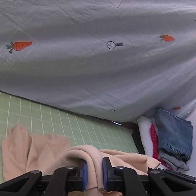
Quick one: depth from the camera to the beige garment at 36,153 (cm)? 34.6 centimetres.
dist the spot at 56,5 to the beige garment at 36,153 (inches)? 15.5 inches.
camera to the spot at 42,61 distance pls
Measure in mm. 447 millimetres.
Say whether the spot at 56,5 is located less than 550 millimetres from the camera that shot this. Yes.
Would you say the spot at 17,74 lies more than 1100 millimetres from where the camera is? No.
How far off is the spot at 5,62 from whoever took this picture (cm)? 39.8 centimetres.
